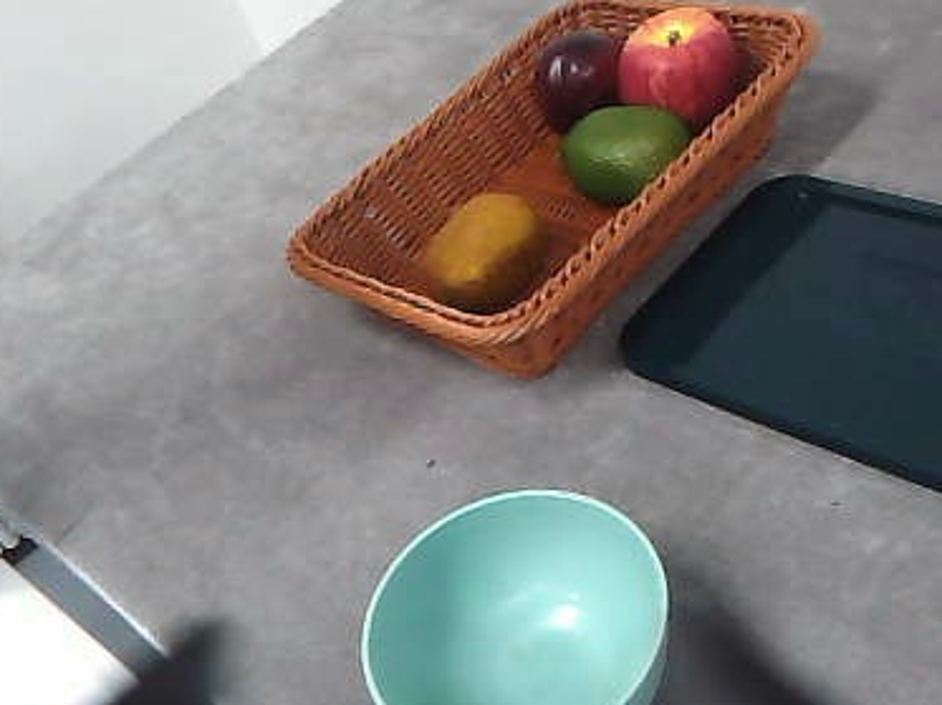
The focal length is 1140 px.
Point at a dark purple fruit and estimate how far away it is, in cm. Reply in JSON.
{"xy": [574, 74], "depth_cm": 68.0}
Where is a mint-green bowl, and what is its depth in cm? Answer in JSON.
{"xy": [513, 638], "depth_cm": 47.3}
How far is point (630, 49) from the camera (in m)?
0.661
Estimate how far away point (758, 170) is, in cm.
66.1
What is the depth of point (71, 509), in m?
0.641
